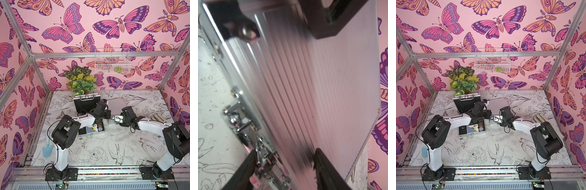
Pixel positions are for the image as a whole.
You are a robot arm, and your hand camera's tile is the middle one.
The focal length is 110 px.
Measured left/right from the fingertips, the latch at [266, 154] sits 1.7 centimeters left.
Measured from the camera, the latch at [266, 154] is 9.0 centimeters away.
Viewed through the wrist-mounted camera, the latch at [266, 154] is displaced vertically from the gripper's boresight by 0.6 centimeters up.
